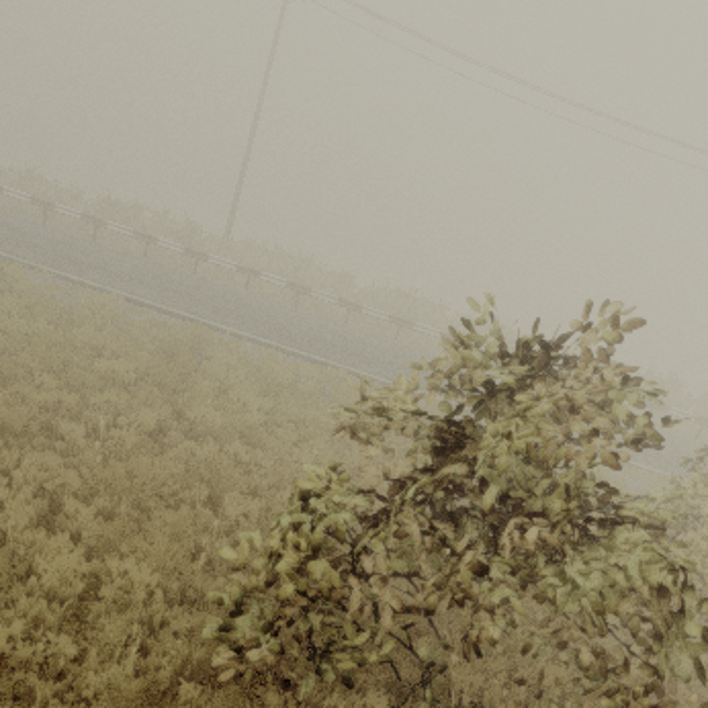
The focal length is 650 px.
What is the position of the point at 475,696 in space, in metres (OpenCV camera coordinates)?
(1.14, 3.22, 5.65)

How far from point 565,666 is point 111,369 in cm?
867

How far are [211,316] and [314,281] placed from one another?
29.0ft

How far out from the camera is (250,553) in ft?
24.0

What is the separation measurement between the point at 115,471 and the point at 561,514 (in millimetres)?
5248

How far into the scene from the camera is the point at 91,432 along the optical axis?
9.42 metres

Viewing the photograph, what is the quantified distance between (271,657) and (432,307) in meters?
23.6

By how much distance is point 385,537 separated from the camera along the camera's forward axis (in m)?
4.96

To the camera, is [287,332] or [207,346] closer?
[207,346]

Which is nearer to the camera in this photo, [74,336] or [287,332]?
[74,336]

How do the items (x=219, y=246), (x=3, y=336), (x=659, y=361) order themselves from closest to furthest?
(x=3, y=336), (x=219, y=246), (x=659, y=361)

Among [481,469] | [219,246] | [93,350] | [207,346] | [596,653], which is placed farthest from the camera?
[219,246]

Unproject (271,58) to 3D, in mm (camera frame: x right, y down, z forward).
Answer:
(-3481, -12412, 31257)

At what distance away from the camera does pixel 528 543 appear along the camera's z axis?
3.97m

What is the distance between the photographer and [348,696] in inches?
203

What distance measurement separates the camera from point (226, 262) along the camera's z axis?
25697 mm

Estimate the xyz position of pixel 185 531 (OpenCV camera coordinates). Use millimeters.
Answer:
(-1890, 2014, 7220)

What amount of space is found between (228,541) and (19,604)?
2462 mm

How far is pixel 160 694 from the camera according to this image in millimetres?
4746

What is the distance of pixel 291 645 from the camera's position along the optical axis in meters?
5.91

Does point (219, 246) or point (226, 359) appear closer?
point (226, 359)
